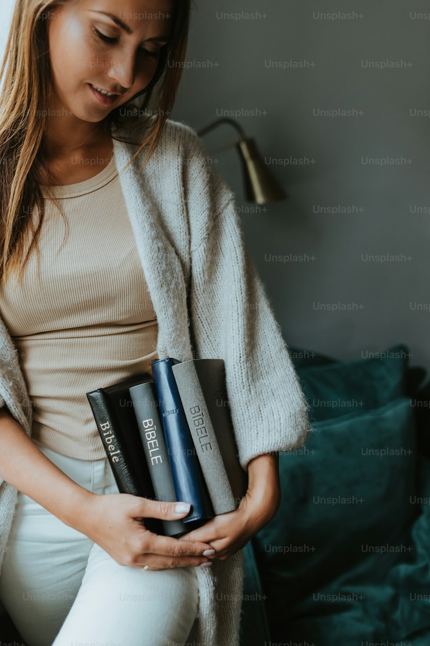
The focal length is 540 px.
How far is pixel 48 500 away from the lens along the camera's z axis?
0.78 metres

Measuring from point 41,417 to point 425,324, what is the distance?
4.94 feet

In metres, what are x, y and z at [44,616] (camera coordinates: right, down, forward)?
(-0.27, 0.46, 0.85)

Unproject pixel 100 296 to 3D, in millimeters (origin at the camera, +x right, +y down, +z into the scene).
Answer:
(-177, -40, 840)

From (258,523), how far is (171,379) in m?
0.26

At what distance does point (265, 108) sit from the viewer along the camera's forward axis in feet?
5.65

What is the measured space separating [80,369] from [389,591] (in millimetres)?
888

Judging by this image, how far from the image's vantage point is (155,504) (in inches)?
29.2

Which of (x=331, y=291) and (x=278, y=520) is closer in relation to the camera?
(x=278, y=520)

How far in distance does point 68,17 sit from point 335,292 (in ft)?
4.48

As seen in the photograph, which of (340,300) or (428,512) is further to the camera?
(340,300)

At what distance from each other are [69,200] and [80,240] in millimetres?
72

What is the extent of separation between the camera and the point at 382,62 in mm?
1689

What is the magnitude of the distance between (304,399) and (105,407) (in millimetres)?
323

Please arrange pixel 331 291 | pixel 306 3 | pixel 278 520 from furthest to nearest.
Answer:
pixel 331 291
pixel 306 3
pixel 278 520

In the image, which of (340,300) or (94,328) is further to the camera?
(340,300)

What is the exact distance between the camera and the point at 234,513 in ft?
2.56

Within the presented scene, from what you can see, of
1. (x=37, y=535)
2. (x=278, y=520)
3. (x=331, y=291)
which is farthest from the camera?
(x=331, y=291)

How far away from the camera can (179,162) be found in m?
0.92

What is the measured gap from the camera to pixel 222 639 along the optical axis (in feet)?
2.82

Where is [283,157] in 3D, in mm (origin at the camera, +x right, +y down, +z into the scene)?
(221, -536, 1765)

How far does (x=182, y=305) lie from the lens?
0.89m

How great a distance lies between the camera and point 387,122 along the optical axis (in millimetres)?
1749
